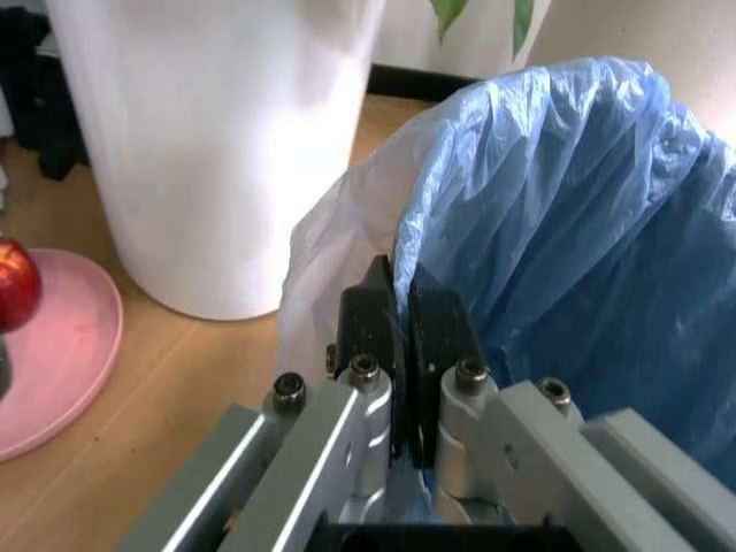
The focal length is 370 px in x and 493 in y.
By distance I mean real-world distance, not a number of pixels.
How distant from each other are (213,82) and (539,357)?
32.3cm

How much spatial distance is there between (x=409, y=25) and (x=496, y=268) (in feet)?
2.819

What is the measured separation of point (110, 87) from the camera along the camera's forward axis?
35.8cm

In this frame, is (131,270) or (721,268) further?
(131,270)

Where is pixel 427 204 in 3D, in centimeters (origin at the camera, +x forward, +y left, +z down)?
(12.4, -2.1, -1.9)

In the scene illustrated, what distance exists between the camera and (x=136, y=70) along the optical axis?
1.102ft

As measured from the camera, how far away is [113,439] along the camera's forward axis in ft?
1.393

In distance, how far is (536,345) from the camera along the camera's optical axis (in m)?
0.255

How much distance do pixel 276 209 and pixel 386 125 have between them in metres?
0.561

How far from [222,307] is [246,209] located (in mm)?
138

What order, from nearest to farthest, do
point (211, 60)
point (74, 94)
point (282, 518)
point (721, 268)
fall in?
1. point (282, 518)
2. point (721, 268)
3. point (211, 60)
4. point (74, 94)

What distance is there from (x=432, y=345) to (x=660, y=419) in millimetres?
207

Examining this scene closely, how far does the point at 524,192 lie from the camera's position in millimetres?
192

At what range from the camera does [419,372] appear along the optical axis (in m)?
0.094

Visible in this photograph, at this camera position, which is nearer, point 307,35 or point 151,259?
point 307,35

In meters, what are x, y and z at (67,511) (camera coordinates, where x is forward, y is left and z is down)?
(0.381, 0.308, 0.180)

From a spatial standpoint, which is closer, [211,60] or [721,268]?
[721,268]

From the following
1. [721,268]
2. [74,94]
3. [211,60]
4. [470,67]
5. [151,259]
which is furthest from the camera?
[470,67]

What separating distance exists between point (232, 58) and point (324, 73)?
91mm

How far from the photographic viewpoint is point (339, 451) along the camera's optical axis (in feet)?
0.244

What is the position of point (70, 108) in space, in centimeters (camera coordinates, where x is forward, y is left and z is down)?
(60.4, 48.3, -20.8)

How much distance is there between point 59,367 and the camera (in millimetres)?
438

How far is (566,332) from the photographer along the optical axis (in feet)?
0.806
